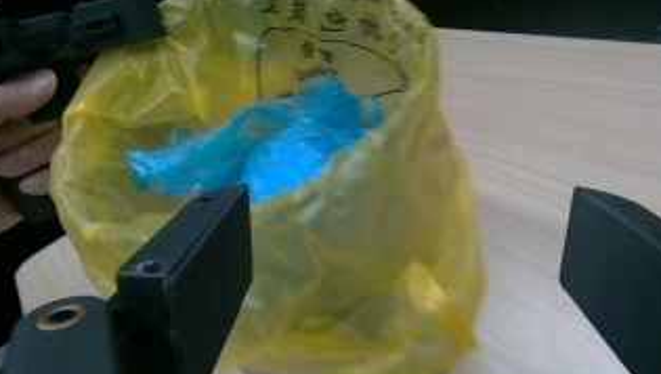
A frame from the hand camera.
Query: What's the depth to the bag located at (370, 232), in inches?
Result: Around 6.4 inches.
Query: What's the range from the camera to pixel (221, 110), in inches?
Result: I'd say 10.6 inches.
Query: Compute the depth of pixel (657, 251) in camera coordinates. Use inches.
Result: Roughly 2.7 inches from the viewpoint.
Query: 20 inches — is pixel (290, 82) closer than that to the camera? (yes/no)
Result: Yes.
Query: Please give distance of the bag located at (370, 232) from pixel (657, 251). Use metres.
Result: Around 0.101 metres.
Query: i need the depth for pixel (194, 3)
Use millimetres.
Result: 247 millimetres or so.
